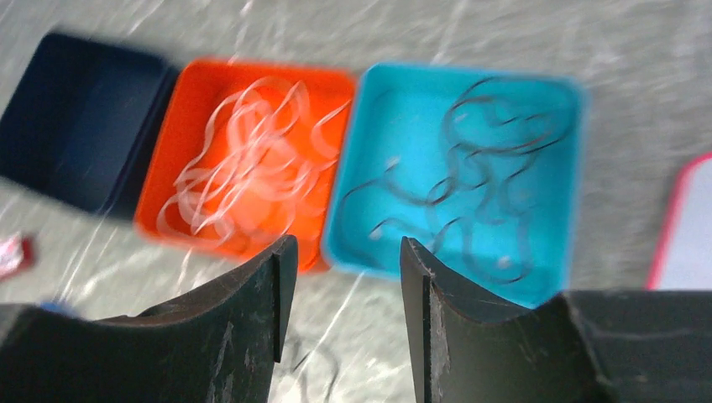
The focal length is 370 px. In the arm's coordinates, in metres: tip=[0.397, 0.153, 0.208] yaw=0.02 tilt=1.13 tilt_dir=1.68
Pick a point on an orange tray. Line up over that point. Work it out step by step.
Orange tray: at (213, 79)
Spot straight below the gripper: (399, 271)
Error right in the picture ≈ -0.189 m
Error up in the picture ≈ 0.202 m
Picture right, in the arm's axes = (cos(yaw), sin(yaw)) = (cos(0.02), sin(0.02)) = (1.000, 0.020)
Picture up, in the arm's axes = (-sin(yaw), cos(yaw)) = (-0.020, 1.000)
Move = error right * picture right + error up * picture up = -0.189 * (1.000, 0.020) + 0.202 * (-0.020, 1.000) = (-0.193, 0.198) m
Goal = tip + move = (0.397, 0.153) + (-0.193, 0.198) = (0.204, 0.351) m
Distance to move = sqrt((-0.193)^2 + 0.198^2) = 0.277 m
Already lined up (within 0.02 m)? 0.277 >= 0.02, so no
